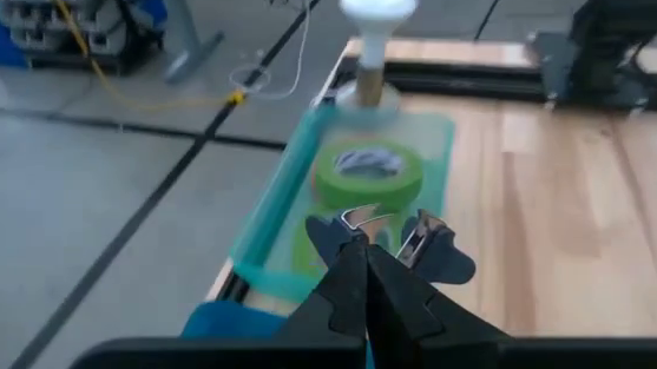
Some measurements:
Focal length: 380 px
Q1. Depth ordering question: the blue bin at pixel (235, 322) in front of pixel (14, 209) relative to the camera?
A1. Yes.

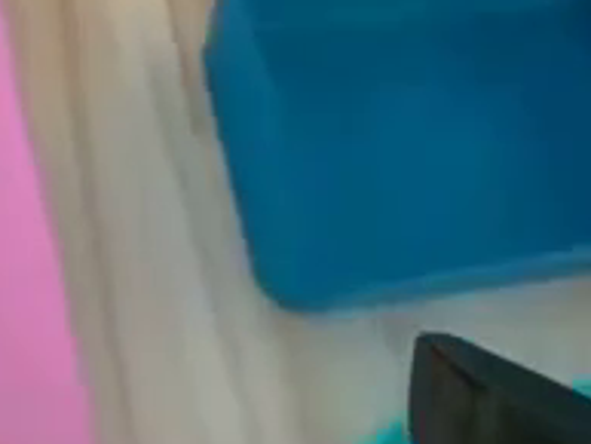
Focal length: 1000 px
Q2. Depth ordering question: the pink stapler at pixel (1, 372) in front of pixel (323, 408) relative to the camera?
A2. Yes.

